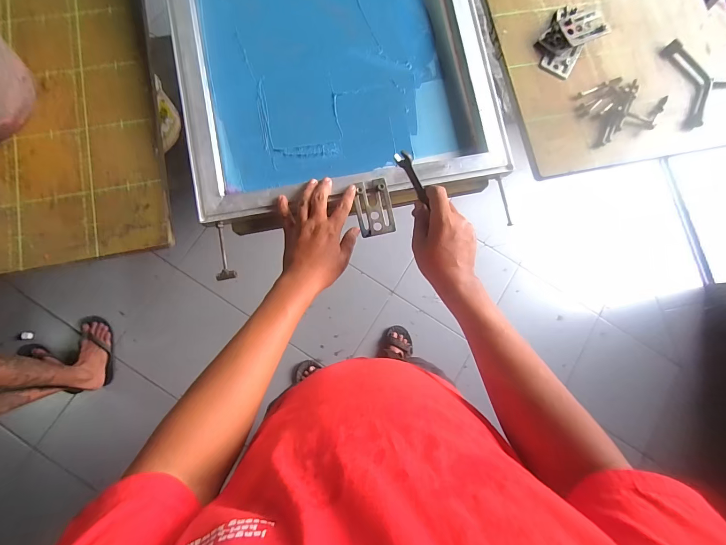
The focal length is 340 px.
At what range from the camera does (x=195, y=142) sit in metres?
0.483

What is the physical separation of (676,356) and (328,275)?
6.008ft

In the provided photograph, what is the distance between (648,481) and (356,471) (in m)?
0.242

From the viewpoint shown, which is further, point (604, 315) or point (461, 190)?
point (604, 315)

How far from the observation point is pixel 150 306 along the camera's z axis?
141.0cm

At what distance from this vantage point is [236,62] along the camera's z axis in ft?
1.711

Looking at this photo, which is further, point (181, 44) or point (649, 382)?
point (649, 382)

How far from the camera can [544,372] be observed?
35.9 centimetres

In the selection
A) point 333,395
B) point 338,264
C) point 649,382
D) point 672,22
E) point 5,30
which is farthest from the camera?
point 649,382

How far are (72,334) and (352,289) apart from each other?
1.118 m

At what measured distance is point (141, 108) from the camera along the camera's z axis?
0.521m

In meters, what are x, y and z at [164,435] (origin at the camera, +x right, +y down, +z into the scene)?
(-0.172, 0.141, 0.297)

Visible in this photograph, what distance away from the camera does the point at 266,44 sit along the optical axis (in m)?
0.531

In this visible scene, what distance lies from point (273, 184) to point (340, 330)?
3.159 ft

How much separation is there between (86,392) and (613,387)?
2113 mm

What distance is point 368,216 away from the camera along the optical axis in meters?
0.492

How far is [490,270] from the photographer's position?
1.504 metres

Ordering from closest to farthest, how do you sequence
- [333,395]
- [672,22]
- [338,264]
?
[333,395] < [338,264] < [672,22]

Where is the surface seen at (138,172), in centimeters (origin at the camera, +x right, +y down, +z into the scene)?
(-33.1, -14.8, 50.5)

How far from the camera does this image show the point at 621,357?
146.6cm

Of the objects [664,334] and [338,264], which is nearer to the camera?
[338,264]

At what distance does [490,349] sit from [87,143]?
2.064ft

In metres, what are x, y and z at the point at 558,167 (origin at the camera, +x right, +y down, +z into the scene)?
(0.309, -0.167, 0.541)
